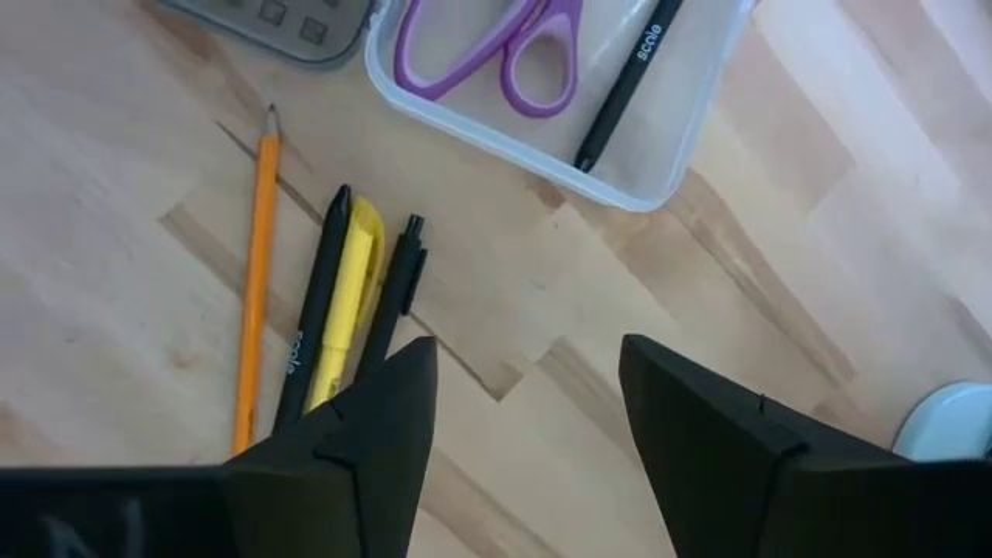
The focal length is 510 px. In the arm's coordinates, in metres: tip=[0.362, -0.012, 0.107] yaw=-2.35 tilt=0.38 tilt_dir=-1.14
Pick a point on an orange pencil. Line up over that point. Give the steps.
Orange pencil: at (256, 279)
Going straight down, the gripper lands at: (480, 318)
Error right in the image ≈ -0.094 m
Error up in the image ≈ 0.017 m
Image right, in the arm's axes = (cos(yaw), sin(yaw)) = (cos(-2.35), sin(-2.35)) = (-0.703, -0.711)
Image up, in the arm's axes = (-sin(yaw), cos(yaw)) = (0.711, -0.703)
Move = error right × image right + error up × image up = -0.094 × (-0.703, -0.711) + 0.017 × (0.711, -0.703) = (0.078, 0.055) m
New position = tip + move = (0.362, -0.012) + (0.078, 0.055) = (0.440, 0.043) m
Distance to move = √(0.078² + 0.055²) = 0.095 m
Lined up before moving (within 0.02 m)? 0.095 ≥ 0.02, so no
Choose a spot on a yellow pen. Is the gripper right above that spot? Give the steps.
Yellow pen: at (349, 312)
Going straight down, the gripper lands at: (480, 318)
Error right in the image ≈ -0.056 m
Error up in the image ≈ 0.004 m
Image right, in the arm's axes = (cos(yaw), sin(yaw)) = (cos(-2.35), sin(-2.35)) = (-0.703, -0.711)
Image up, in the arm's axes = (-sin(yaw), cos(yaw)) = (0.711, -0.703)
Move = error right × image right + error up × image up = -0.056 × (-0.703, -0.711) + 0.004 × (0.711, -0.703) = (0.042, 0.037) m
New position = tip + move = (0.362, -0.012) + (0.042, 0.037) = (0.404, 0.025) m
Distance to move = √(0.042² + 0.037²) = 0.056 m
Lined up (within 0.02 m)? 0.056 ≥ 0.02, so no
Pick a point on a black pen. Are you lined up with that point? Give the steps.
Black pen: at (628, 84)
Going straight down, the gripper lands at: (480, 318)
Error right in the image ≈ 0.066 m
Error up in the image ≈ 0.106 m
Image right, in the arm's axes = (cos(yaw), sin(yaw)) = (cos(-2.35), sin(-2.35)) = (-0.703, -0.711)
Image up, in the arm's axes = (-sin(yaw), cos(yaw)) = (0.711, -0.703)
Move = error right × image right + error up × image up = 0.066 × (-0.703, -0.711) + 0.106 × (0.711, -0.703) = (0.029, -0.121) m
New position = tip + move = (0.362, -0.012) + (0.029, -0.121) = (0.391, -0.133) m
Distance to move = √(0.029² + (-0.121)²) = 0.124 m
Lined up (within 0.02 m)? 0.124 ≥ 0.02, so no
